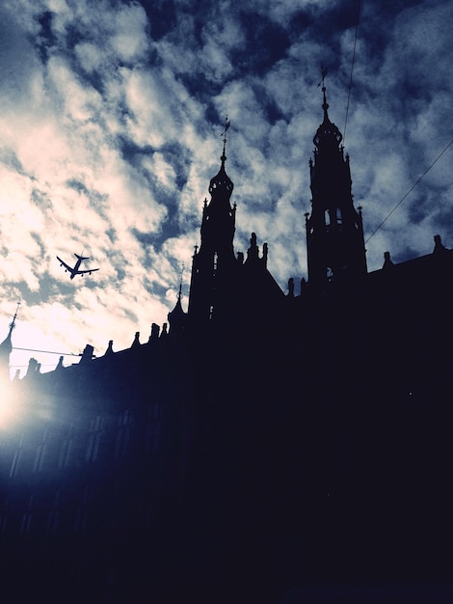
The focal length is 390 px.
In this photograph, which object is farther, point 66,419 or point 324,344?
point 66,419

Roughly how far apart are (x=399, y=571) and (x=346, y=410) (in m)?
5.18

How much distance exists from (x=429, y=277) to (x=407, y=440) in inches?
253

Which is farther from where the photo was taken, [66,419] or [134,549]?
[66,419]

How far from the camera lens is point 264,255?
23.2 meters

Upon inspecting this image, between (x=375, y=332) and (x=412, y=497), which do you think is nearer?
(x=412, y=497)

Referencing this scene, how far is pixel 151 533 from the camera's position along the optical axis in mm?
17234

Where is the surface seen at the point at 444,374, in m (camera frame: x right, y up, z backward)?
(7.82, -2.61, -14.09)

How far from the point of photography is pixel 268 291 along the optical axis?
2195 centimetres

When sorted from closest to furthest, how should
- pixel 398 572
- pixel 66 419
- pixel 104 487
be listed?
pixel 398 572, pixel 104 487, pixel 66 419

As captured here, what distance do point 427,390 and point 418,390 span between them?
0.29 metres

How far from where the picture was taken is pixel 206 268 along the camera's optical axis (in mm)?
31047

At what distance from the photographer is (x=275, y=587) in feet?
45.6

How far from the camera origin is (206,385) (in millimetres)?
19609

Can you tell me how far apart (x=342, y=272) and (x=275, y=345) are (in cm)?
482

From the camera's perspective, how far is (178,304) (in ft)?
123

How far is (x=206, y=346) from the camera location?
67.6ft

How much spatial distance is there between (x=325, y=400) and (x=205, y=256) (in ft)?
61.9

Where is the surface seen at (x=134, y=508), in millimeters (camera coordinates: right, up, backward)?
(-4330, -9727, -18500)

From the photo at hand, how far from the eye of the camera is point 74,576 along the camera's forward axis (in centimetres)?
1897

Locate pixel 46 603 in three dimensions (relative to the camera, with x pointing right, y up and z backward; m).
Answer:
(-8.96, -15.02, -19.61)

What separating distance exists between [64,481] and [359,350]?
18.0m

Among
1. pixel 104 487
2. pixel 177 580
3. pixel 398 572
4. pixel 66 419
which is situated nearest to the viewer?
pixel 398 572
